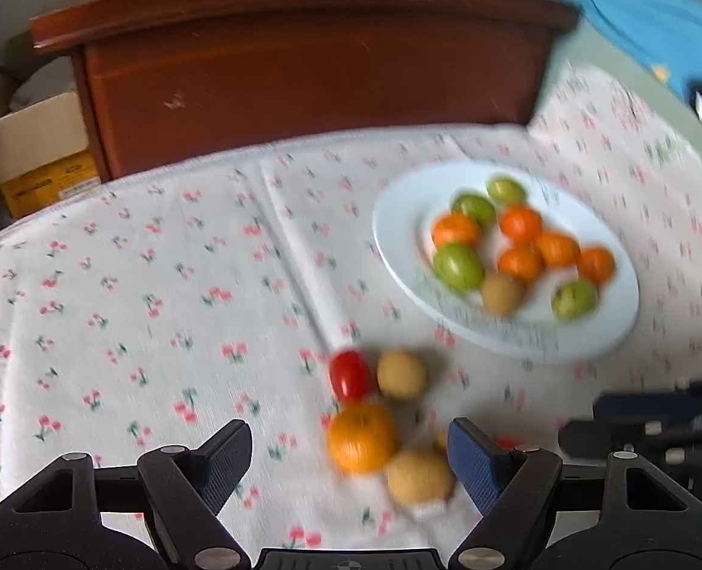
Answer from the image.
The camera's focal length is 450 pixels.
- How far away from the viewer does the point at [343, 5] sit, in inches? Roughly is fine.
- About 12 inches
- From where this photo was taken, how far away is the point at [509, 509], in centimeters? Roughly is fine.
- About 7 centimeters
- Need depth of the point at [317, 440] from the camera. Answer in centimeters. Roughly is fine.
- About 21 centimeters
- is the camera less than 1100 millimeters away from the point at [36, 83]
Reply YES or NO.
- YES
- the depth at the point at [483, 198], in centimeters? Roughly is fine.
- About 32 centimeters
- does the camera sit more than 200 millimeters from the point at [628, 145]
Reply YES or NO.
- YES
